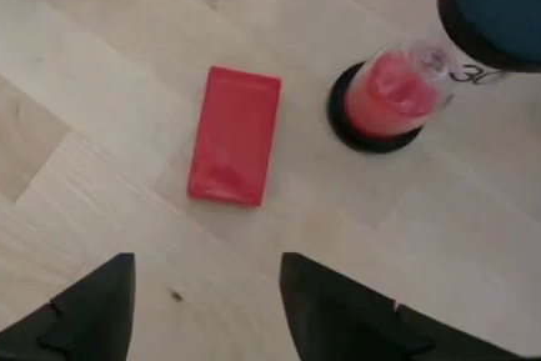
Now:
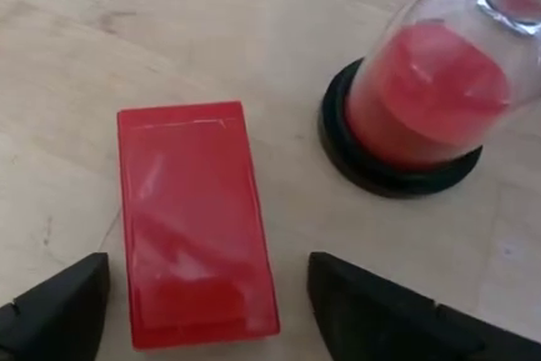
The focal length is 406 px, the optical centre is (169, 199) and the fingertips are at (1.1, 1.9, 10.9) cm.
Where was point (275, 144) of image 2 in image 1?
[298, 105]
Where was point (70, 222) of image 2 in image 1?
[169, 128]
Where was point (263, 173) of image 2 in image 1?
[283, 121]
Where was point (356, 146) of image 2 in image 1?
[343, 117]
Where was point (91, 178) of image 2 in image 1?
[186, 103]
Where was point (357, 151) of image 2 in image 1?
[343, 120]
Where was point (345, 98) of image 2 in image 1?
[347, 87]
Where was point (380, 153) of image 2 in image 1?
[354, 124]
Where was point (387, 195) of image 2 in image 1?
[354, 148]
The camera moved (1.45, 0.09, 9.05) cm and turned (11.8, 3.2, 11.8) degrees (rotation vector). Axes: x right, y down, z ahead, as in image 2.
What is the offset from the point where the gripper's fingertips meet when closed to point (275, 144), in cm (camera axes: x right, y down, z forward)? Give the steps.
Same point in image 1: (298, 105)
Lens distortion: small
Without the rotation = (298, 105) rotated by (-11.8, -3.2, -11.8) degrees = (257, 170)
Disparity in y = 170 - 144 = 26 px
Pixels from centre = 170 - 199 = -29 px
Depth = (focal length * move down - pixels from centre * move ahead) / disparity = (406 * 0.09 - (-29) * 9.05) / 26 = (36.54 - (-262.45)) / 26 = 298.99 / 26 = 11.5 cm
Right of the camera = (x - centre x) * depth / focal length = (275 - 169) * 11.5 / 406 = 3.0 cm
Down from the camera = (y - centre y) * depth / focal length = (144 - 199) * 11.5 / 406 = -1.6 cm
Offset = (right, down, depth) - fingertips = (3.0, -1.6, 11.5) - (1.1, 1.9, 10.9) = (1.9, -3.5, 0.6) cm
Would the fingertips close on that exact spot? no
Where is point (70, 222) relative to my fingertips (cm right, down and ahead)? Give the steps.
Same point in image 1: (169, 128)
Lens distortion: small
Without the rotation = (169, 128) rotated by (-11.8, -3.2, -11.8) degrees = (141, 216)
Disparity in x = 141 - 70 = 71 px
Pixels from centre = 141 - 169 = -28 px
Depth = (focal length * move right - pixels from centre * move ahead) / disparity = (406 * 1.45 - (-28) * 9.05) / 71 = (588.7 - (-253.4)) / 71 = 842.1 / 71 = 11.9 cm
Right of the camera = (x - centre x) * depth / focal length = (70 - 169) * 11.9 / 406 = -2.9 cm
Down from the camera = (y - centre y) * depth / focal length = (222 - 199) * 11.9 / 406 = 0.7 cm
Offset = (right, down, depth) - fingertips = (-2.9, 0.7, 11.9) - (1.1, 1.9, 10.9) = (-4.0, -1.2, 1.0) cm
Would the fingertips close on that exact spot? maybe
